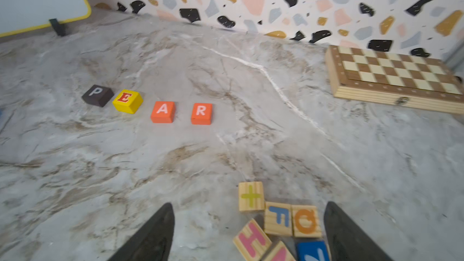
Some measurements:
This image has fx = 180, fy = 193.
Compared with the jaws, the chessboard seen at (371,76) is off to the right.
Compared with the jaws, the cube seen at (97,97) is off to the left.
Compared with the jaws, the orange-red block seen at (201,114) is off to the left.
The approach depth from the fingertips to the cube seen at (97,97) is about 20 centimeters.
The camera's distance to the orange-red block seen at (201,114) comes out to 29 centimeters.
Measured along the approach axis, the fingertips are short of the chessboard seen at (371,76) by 27 centimeters.
